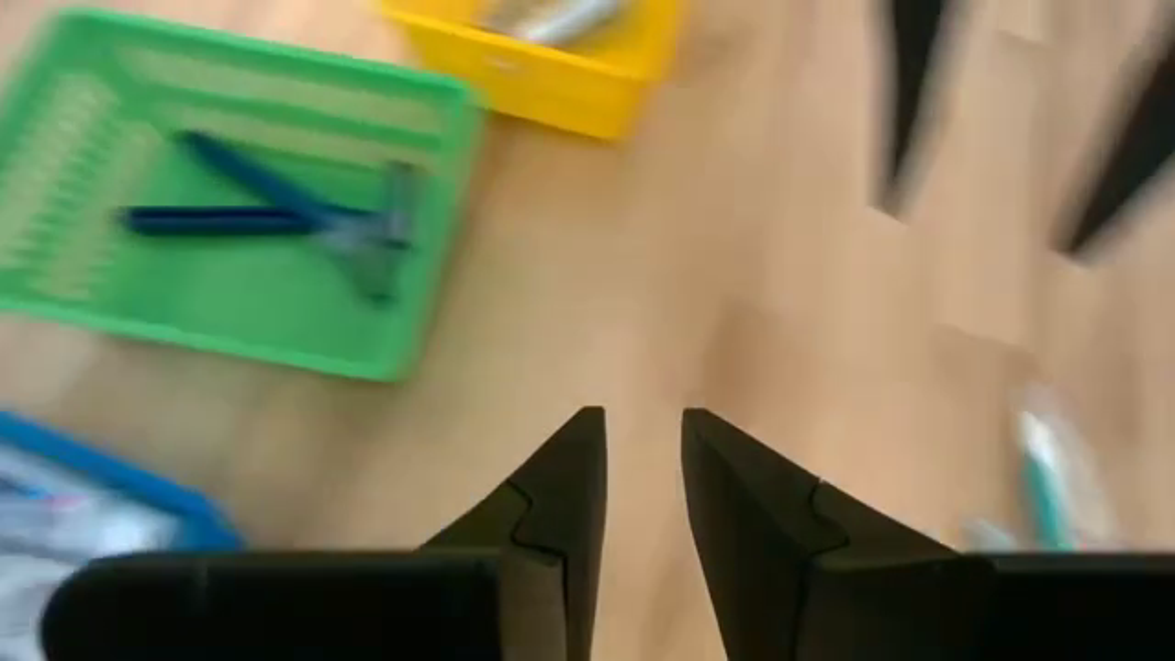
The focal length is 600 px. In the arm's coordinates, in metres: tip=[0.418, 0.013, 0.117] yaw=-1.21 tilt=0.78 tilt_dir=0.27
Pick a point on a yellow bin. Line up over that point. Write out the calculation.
Yellow bin: pixel (577, 89)
Spot straight below the gripper: (592, 524)
Error right in the picture ~ -0.011 m
Error up in the picture ~ 0.159 m
Picture right, in the arm's axes = (cos(yaw), sin(yaw)) = (cos(-1.21), sin(-1.21)) = (0.353, -0.936)
Picture up, in the arm's axes = (-sin(yaw), cos(yaw)) = (0.936, 0.353)
Move = error right * picture right + error up * picture up = -0.011 * (0.353, -0.936) + 0.159 * (0.936, 0.353) = (0.145, 0.066) m
New position = tip + move = (0.418, 0.013) + (0.145, 0.066) = (0.563, 0.079) m
Length of the move = sqrt(0.145**2 + 0.066**2) = 0.159 m
Lined up already (within 0.02 m)? 0.159 >= 0.02, so no
